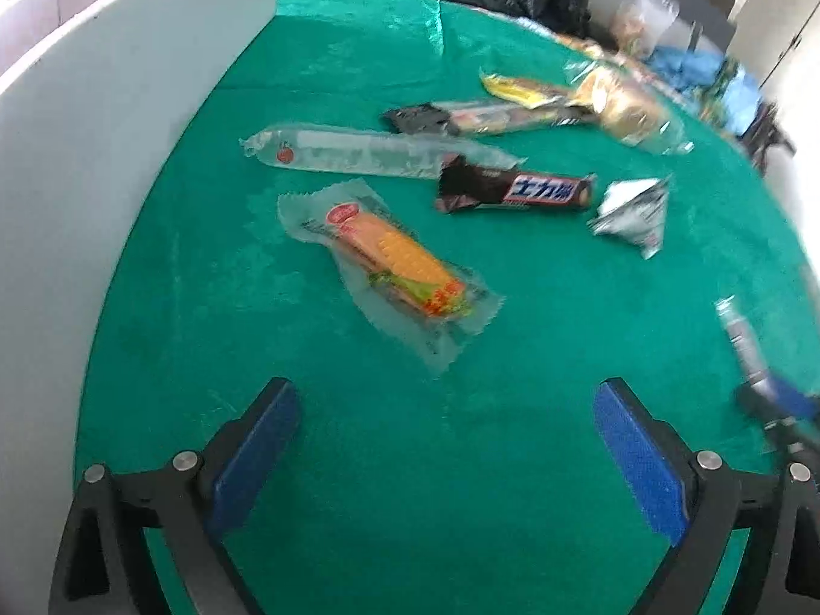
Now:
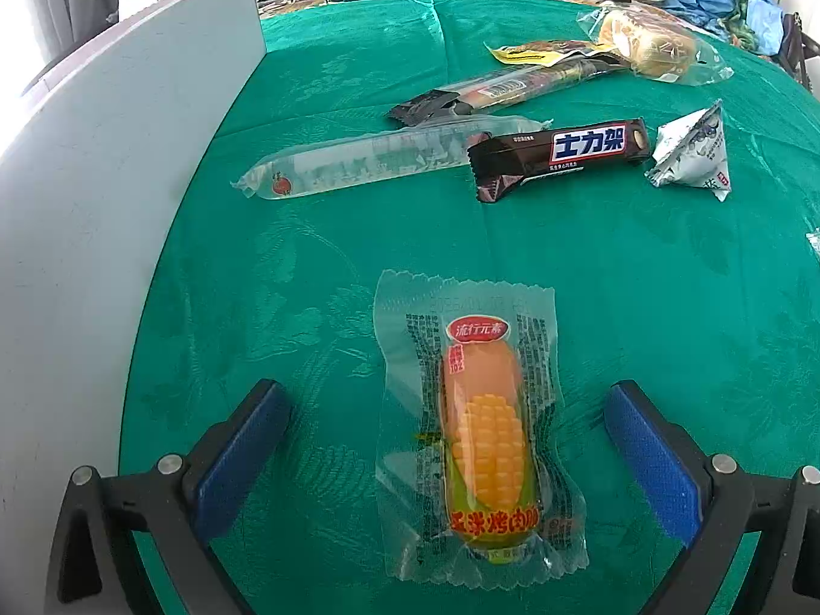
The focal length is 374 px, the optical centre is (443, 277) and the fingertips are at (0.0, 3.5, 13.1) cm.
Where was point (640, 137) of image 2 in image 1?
[586, 196]
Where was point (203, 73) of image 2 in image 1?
[222, 23]
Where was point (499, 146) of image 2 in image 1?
[469, 173]
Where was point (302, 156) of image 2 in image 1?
[306, 133]
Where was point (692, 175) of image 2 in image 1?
[627, 232]
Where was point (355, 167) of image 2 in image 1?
[352, 157]
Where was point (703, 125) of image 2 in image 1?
[648, 194]
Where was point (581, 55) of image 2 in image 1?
[560, 103]
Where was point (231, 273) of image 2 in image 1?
[223, 224]
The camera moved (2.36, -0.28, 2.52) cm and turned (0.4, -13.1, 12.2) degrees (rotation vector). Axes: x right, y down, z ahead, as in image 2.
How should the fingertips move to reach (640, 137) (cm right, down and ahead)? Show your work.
In image 1: (586, 196)
Lens distortion: too large to triangulate
Estimated depth ≈ 16.7 cm
Right of the camera ≈ 10.4 cm
Down from the camera ≈ -7.4 cm
From the fingertips = (right, down, depth) - fingertips = (10.4, -7.4, 16.7) - (0.0, 3.5, 13.1) = (10.4, -10.9, 3.6) cm
If I closed now, would that point be between the fingertips? no
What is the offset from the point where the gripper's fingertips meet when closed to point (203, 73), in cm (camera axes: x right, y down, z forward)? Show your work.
In image 1: (222, 23)
Lens distortion: too large to triangulate
Estimated depth ≈ 18.8 cm
Right of the camera ≈ -16.5 cm
Down from the camera ≈ -14.0 cm
From the fingertips = (right, down, depth) - fingertips = (-16.5, -14.0, 18.8) - (0.0, 3.5, 13.1) = (-16.5, -17.5, 5.7) cm
If I closed now, would that point be between the fingertips? no
